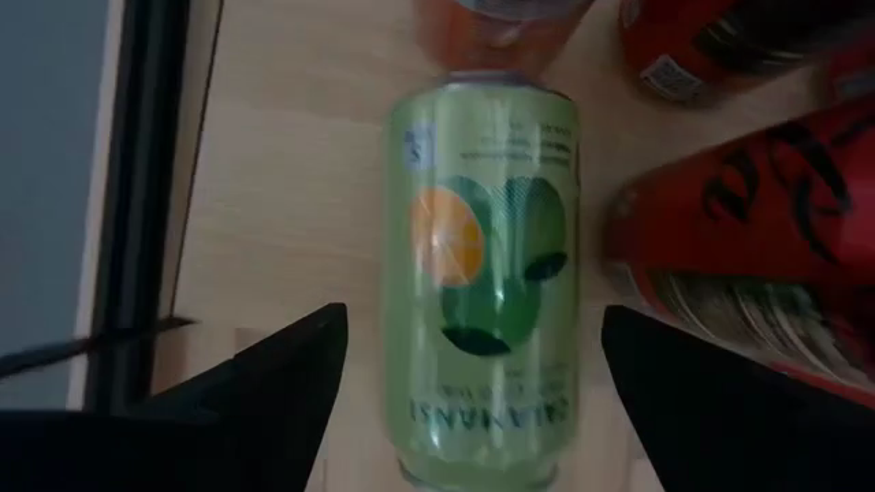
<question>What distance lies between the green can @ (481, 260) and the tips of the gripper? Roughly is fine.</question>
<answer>roughly 2 centimetres</answer>
